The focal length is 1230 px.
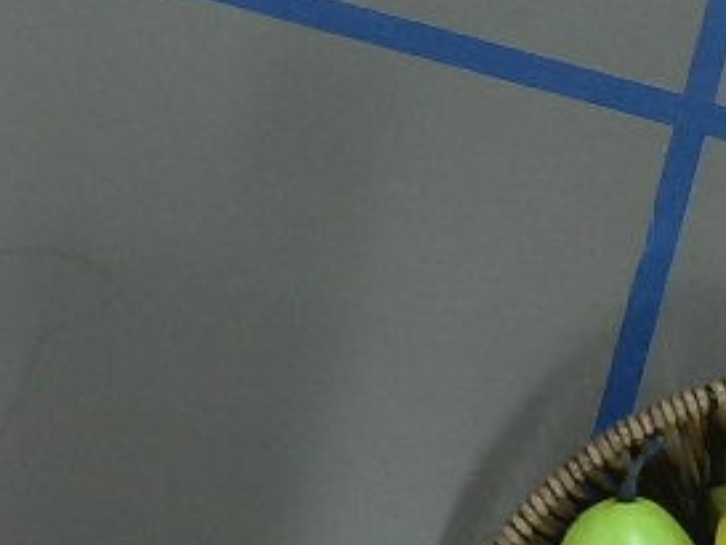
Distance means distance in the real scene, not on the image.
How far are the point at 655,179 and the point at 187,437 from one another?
15.7 centimetres

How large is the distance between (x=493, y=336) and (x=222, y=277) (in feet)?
0.267

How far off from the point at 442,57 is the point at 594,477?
0.130 meters

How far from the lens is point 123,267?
36.6 cm

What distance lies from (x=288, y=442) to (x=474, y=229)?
0.271 feet

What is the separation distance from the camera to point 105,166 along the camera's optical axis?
0.366 meters

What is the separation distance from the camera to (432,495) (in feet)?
1.191

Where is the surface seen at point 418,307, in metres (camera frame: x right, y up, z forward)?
(0.017, -0.010, 0.363)

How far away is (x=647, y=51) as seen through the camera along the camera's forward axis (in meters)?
0.361

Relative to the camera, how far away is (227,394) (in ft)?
1.197

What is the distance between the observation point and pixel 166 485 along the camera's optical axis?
0.365 meters

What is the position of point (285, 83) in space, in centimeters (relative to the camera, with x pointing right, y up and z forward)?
(-2.3, 5.6, 36.4)

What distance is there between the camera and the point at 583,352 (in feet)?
1.186

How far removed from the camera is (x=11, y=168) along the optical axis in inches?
14.44

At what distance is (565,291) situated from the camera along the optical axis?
362 millimetres

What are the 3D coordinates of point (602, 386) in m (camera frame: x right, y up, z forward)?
(0.071, -0.034, 0.361)

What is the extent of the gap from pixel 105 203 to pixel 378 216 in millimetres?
80

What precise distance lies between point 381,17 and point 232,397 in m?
0.120
